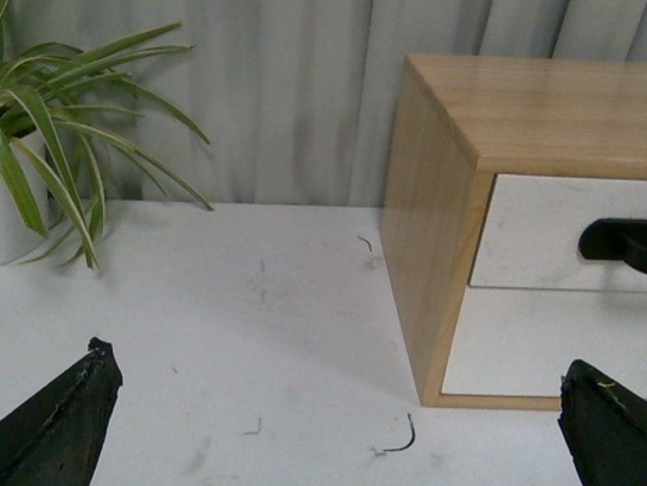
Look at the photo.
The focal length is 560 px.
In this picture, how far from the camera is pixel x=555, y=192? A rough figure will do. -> Approximately 34 cm
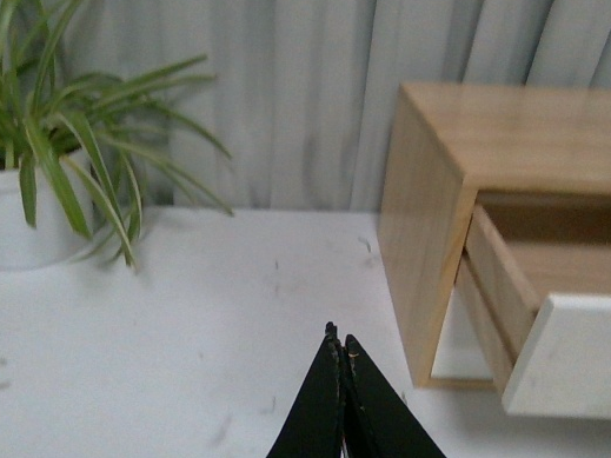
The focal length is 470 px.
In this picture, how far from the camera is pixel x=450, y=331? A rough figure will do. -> Approximately 38 cm
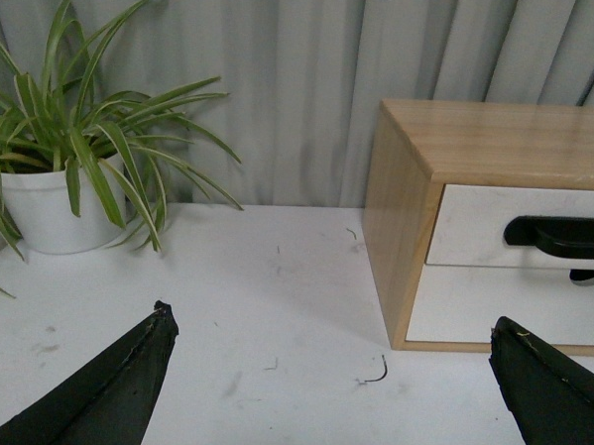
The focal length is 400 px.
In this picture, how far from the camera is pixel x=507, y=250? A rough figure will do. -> Approximately 36 cm
